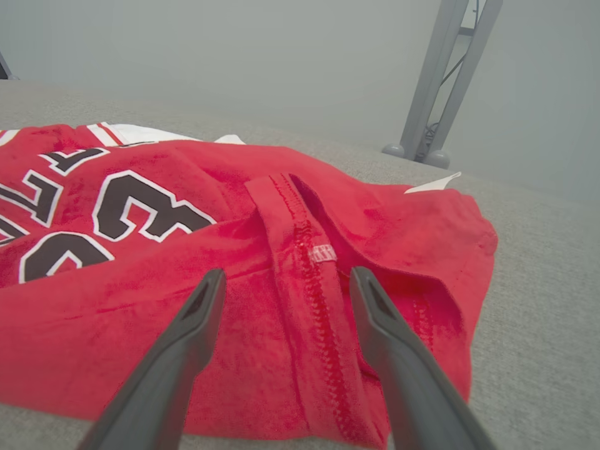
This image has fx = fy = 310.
- the spot at (570, 351) depth estimate: 14.4 centimetres
- pixel of the garment: (132, 205)
- the spot at (459, 273) depth estimate: 16.2 centimetres
